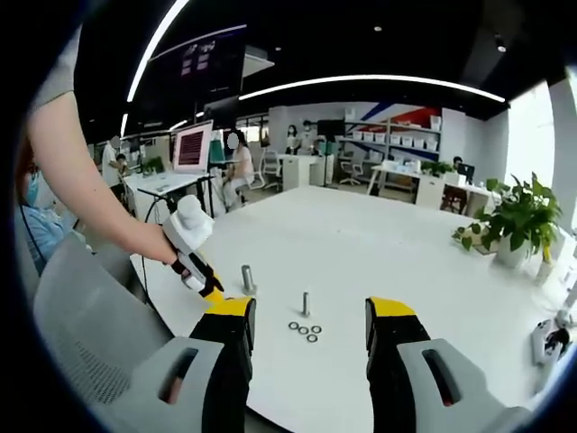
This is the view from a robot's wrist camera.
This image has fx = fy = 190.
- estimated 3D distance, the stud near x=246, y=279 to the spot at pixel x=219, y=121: 2.0 m
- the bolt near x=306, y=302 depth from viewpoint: 0.3 m
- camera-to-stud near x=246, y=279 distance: 0.4 m
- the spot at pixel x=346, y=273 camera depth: 0.5 m
